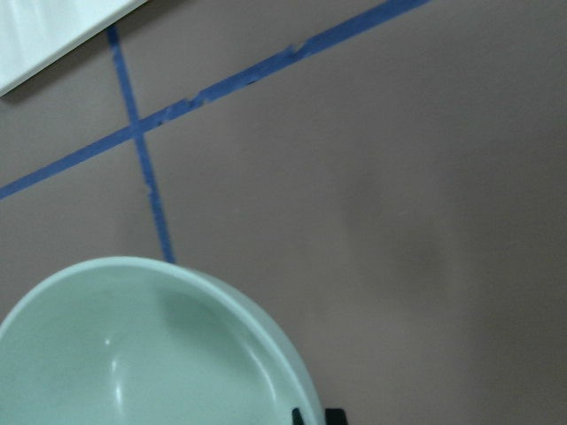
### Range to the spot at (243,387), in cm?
Approx. 17.8 centimetres

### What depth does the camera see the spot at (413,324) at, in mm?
Approx. 218 millimetres

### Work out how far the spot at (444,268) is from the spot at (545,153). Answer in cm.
Approx. 7.1 centimetres

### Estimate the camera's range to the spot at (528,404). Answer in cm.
Approx. 19.6 centimetres

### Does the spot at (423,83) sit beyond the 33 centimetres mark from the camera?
No

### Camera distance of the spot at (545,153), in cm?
Approx. 18.9 centimetres

